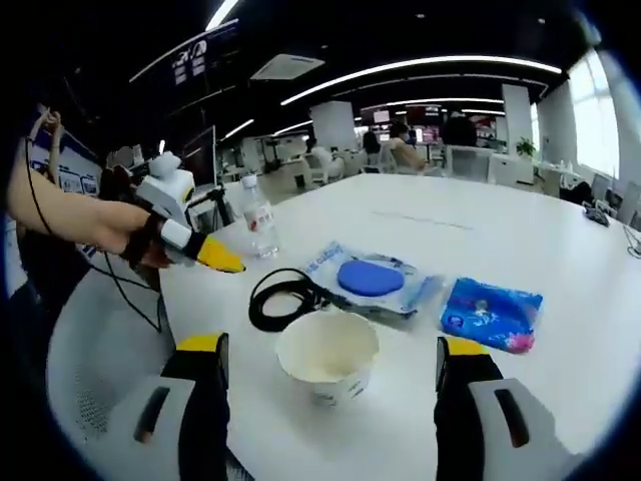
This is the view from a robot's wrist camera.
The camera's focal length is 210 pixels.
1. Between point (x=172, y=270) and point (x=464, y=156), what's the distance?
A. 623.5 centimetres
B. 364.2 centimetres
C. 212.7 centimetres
C
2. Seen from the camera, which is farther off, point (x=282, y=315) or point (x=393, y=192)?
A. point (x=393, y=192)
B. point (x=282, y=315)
A
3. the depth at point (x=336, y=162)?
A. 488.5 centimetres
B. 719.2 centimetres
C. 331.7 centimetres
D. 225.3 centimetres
C
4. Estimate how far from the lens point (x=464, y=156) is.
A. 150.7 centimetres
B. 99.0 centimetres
A
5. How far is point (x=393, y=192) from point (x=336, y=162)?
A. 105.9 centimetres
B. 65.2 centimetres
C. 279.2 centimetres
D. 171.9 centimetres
C
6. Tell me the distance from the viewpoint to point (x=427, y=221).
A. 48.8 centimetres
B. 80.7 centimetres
A
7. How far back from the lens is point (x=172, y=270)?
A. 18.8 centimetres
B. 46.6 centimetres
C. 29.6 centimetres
B
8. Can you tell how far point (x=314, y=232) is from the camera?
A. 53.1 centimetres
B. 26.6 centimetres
A
